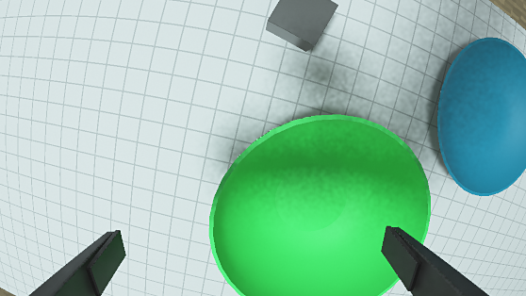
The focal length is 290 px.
| the bowl at (317, 215)/the bowl at (488, 116) closer to jaws | bowl at (317, 215) |
| pixel (135, 260) lateral displacement from the jaws (inches; positive means left) | 5 |
| finger alignment to the cube at (301, 16) (inches; use signs: + is left and up) | (-1, 4) |
| fingertip advance needed to reach the cube at (301, 16) (inches) | 5 |
| hand-frame displacement to pixel (255, 142) (inches; positive means left and up and forward) | (0, 1, 3) |
| fingertips to pixel (135, 260) along approach axis (inches) | 6 |
